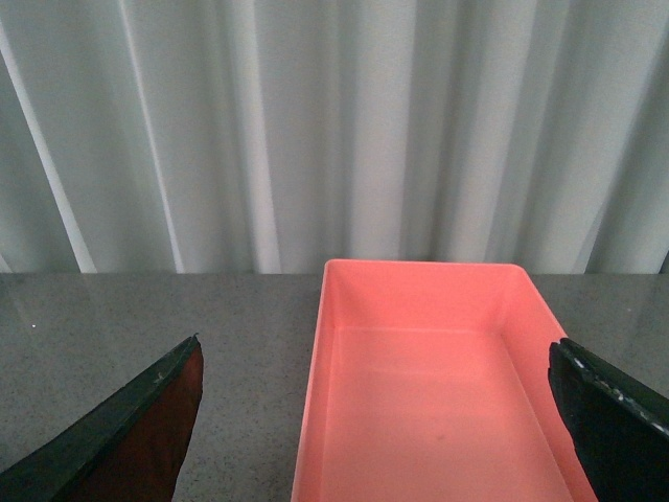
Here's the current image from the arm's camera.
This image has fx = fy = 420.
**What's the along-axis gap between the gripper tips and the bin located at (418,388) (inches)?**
10 inches

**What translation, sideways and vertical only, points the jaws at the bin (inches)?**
right: 3 inches, down: 12 inches

